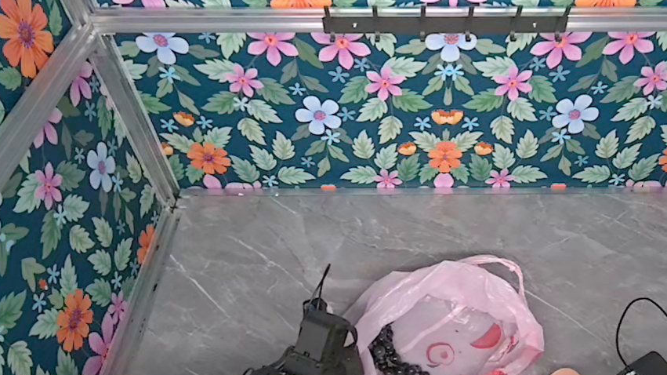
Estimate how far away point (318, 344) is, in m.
0.726
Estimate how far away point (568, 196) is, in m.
1.240
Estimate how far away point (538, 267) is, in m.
1.111
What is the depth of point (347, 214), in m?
1.203
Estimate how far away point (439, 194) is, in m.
1.241
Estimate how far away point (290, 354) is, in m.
0.734
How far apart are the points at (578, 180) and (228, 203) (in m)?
0.762
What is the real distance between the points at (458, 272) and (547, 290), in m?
0.250
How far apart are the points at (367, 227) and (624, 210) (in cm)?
53.9
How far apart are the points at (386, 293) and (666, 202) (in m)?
0.666
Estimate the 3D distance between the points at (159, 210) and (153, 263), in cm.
14.0
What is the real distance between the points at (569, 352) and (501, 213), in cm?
33.3
